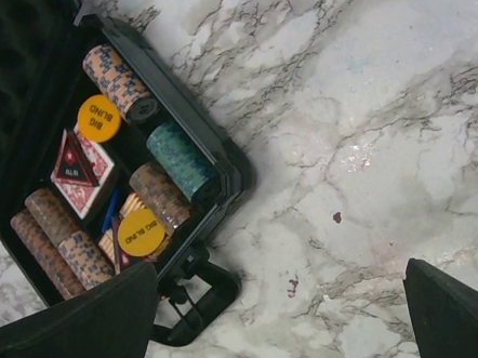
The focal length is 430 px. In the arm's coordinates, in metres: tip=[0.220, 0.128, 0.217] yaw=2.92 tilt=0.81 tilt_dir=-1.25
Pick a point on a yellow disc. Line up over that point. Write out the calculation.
Yellow disc: pixel (97, 115)
Where the gripper would land: (418, 192)
Offset right in the picture ~ -0.318 m
Offset up in the picture ~ 0.067 m
Picture right, in the arm's axes = (cos(yaw), sin(yaw)) = (cos(2.92), sin(2.92)) = (-0.976, 0.220)
Picture up, in the arm's axes = (-sin(yaw), cos(yaw)) = (-0.220, -0.976)
Move = offset right * picture right + offset up * picture up = -0.318 * (-0.976, 0.220) + 0.067 * (-0.220, -0.976) = (0.296, -0.135) m
Target = tip + move = (0.220, 0.128) + (0.296, -0.135) = (0.516, -0.007) m
Length of the move = sqrt(0.296**2 + (-0.135)**2) = 0.325 m
Lined up before the move (within 0.02 m)? 0.325 >= 0.02, so no
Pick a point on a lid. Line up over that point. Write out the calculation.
Lid: pixel (14, 2)
Where the gripper would land: (418, 192)
Offset right in the picture ~ -0.336 m
Offset up in the picture ~ 0.163 m
Picture right, in the arm's axes = (cos(yaw), sin(yaw)) = (cos(2.92), sin(2.92)) = (-0.976, 0.220)
Picture up, in the arm's axes = (-sin(yaw), cos(yaw)) = (-0.220, -0.976)
Move = offset right * picture right + offset up * picture up = -0.336 * (-0.976, 0.220) + 0.163 * (-0.220, -0.976) = (0.292, -0.233) m
Target = tip + move = (0.220, 0.128) + (0.292, -0.233) = (0.512, -0.105) m
Length of the move = sqrt(0.292**2 + (-0.233)**2) = 0.374 m
Lined up before the move (within 0.02 m)? 0.374 >= 0.02, so no
